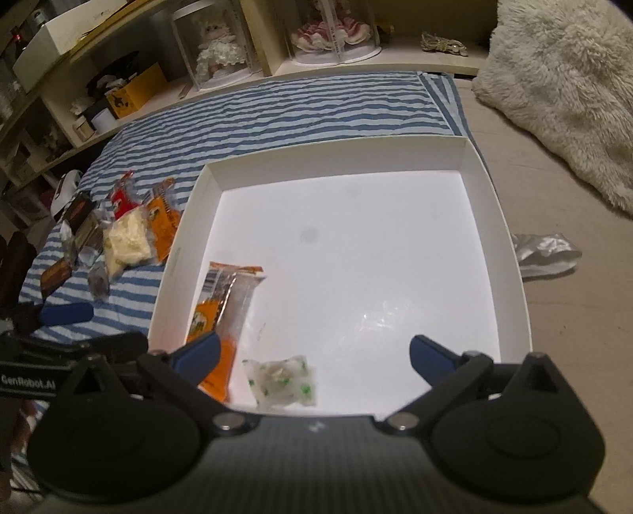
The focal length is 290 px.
**Question:** What is the depth value of the surface at column 339, row 231? A rough figure will do. Answer in a sentence.
**Answer:** The picture puts the surface at column 339, row 231 at a depth of 30 cm.

**Question:** depth from camera for the surface at column 251, row 204
A rough figure will do. Answer in a sentence.
**Answer:** Measured from the camera, the surface at column 251, row 204 is 35 cm away.

**Question:** Looking at this photo, what's the depth of the surface at column 470, row 299? A rough figure will do. Answer in a sentence.
**Answer:** The surface at column 470, row 299 has a depth from the camera of 24 cm.

**Question:** With the surface at column 94, row 364 as zero, what's the depth of the surface at column 471, row 224? A rough figure will do. Answer in a sentence.
**Answer:** Along the viewing axis, the surface at column 471, row 224 lies beyond the surface at column 94, row 364 by 21 cm.

**Question:** What's the camera's distance to the surface at column 200, row 236? A rough figure will do. Answer in a sentence.
**Answer:** The surface at column 200, row 236 appears at a camera distance of 33 cm.

**Question:** Measure the surface at column 470, row 299 to the surface at column 471, row 224, straight line. A rough figure will do. Answer in a sentence.
**Answer:** Between the surface at column 470, row 299 and the surface at column 471, row 224, the distance is 9 cm.

**Question:** How far is the surface at column 307, row 186 from where the picture was taken? A rough figure will do. Answer in a sentence.
**Answer:** The camera depth at the surface at column 307, row 186 is 34 cm.

